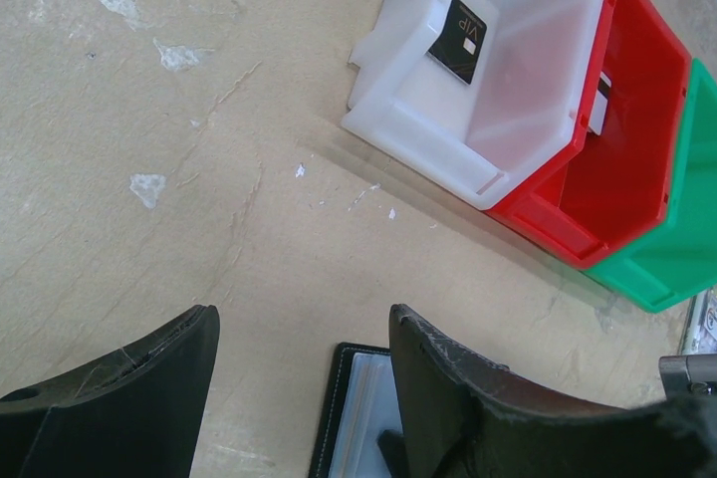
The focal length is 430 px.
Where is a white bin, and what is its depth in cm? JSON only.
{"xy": [474, 133], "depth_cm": 31.3}
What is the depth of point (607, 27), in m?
0.27
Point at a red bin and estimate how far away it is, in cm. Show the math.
Pixel: (589, 203)
Edge pixels: (552, 253), (676, 38)
Span in pixels = √((676 - 552)² + (253 - 38)²) = 248 px
Actual span ≈ 18.9 cm
Depth = focal length × actual span / span in pixels = 430 × 18.9 / 248 = 32.8 cm
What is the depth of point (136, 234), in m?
0.21
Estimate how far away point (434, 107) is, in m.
0.30
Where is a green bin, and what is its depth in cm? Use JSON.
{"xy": [673, 263], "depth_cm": 38.6}
